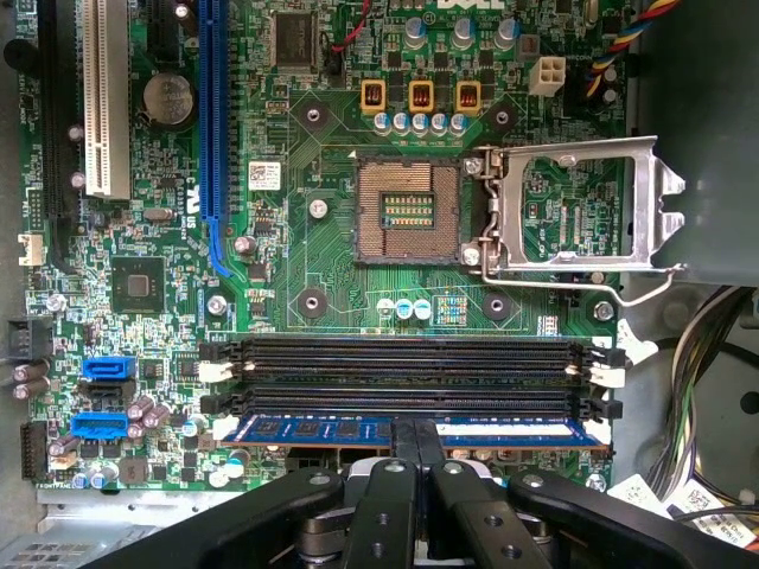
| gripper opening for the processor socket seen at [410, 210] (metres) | 0.040 |
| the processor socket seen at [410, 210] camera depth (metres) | 0.187 |
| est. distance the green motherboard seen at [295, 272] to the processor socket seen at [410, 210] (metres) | 0.053 |
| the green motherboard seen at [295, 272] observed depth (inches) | 7.5 |
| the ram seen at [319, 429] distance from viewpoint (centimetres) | 17.3 |
